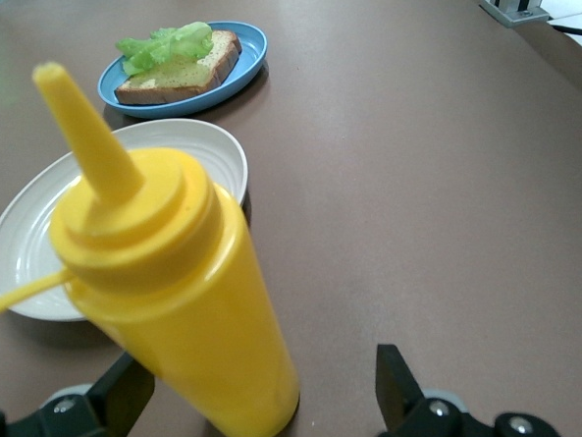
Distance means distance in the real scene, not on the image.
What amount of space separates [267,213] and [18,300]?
204 mm

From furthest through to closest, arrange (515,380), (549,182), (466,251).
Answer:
1. (549,182)
2. (466,251)
3. (515,380)

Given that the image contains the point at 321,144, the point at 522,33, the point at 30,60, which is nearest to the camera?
the point at 321,144

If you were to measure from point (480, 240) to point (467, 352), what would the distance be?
7.6 centimetres

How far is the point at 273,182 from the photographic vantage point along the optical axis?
1.007ft

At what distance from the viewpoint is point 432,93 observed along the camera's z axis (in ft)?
1.158

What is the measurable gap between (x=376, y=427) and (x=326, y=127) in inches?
9.69

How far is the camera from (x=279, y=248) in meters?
0.261

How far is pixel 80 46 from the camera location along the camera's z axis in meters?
0.593

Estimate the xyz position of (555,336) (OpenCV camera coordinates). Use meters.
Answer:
(0.136, 0.061, 0.193)

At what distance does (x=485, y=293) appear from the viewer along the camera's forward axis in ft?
0.706

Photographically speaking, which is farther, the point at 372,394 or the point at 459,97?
the point at 459,97

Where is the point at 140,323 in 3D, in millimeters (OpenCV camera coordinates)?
(-33, 23, 83)

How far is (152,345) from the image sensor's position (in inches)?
3.56

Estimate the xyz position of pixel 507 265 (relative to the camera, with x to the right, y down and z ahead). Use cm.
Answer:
(12.9, 2.8, 22.5)

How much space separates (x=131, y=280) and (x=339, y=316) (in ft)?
0.527

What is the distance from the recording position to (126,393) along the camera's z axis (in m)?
0.126

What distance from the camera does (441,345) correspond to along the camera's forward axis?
7.88 inches

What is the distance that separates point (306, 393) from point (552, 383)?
0.118 meters

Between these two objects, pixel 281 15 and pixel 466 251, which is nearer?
pixel 466 251

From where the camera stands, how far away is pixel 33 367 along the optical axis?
23.3 centimetres

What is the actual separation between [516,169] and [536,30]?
229mm

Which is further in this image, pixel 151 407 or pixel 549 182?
pixel 549 182
